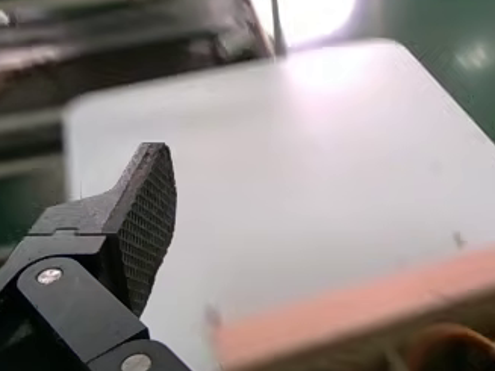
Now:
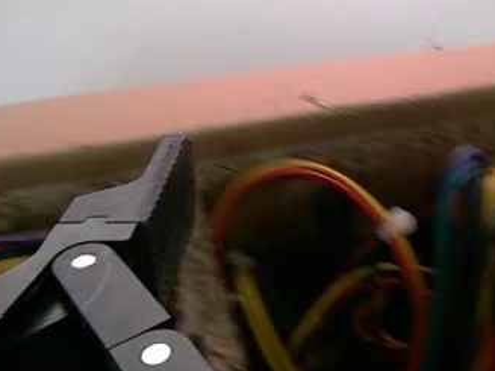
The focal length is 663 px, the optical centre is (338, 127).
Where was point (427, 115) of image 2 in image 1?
[482, 294]
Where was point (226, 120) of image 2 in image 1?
[376, 312]
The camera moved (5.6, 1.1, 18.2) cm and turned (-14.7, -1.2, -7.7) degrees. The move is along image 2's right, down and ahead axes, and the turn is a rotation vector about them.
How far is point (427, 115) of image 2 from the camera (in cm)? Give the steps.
In image 1: (482, 294)
Lens distortion: small
Corrected for the turn = (482, 294) rotated by (14.7, 1.2, 7.7) degrees = (480, 139)
Shift in x = 480 - 427 = 53 px
Pixels from centre = 480 - 338 = 142 px
Depth = (focal length × move right - pixels from centre × move ahead) / shift = (663 × 5.6 - 142 × 18.2) / 53 = (3712.8 - 2584.4) / 53 = 1128.4 / 53 = 21.3 cm
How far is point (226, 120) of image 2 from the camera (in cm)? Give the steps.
In image 1: (376, 312)
Lens distortion: small
Corrected for the turn = (376, 312) rotated by (14.7, 1.2, 7.7) degrees = (375, 142)
Shift in x = 375 - 226 = 149 px
Pixels from centre = 375 - 338 = 37 px
Depth = (focal length × move right - pixels from centre × move ahead) / shift = (663 × 5.6 - 37 × 18.2) / 149 = (3712.8 - 673.4) / 149 = 3039.4 / 149 = 20.4 cm
